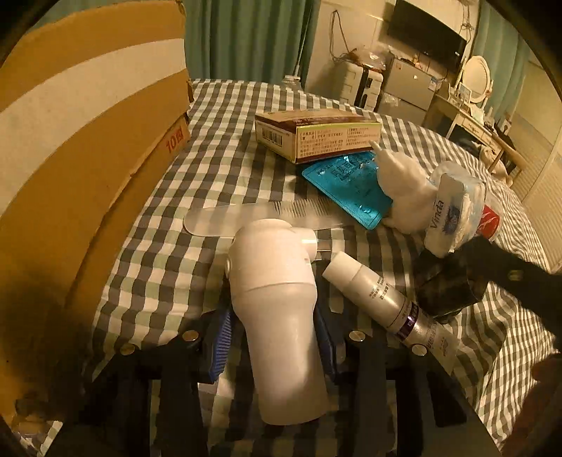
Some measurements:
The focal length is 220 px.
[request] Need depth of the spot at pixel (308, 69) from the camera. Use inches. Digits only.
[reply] 51.0
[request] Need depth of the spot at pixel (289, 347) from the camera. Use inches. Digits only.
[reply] 3.2
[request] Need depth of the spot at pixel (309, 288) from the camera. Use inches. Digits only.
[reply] 3.7
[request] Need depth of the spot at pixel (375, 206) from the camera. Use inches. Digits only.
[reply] 5.8
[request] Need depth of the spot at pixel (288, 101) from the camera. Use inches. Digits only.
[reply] 9.6
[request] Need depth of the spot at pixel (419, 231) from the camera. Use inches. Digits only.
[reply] 5.4
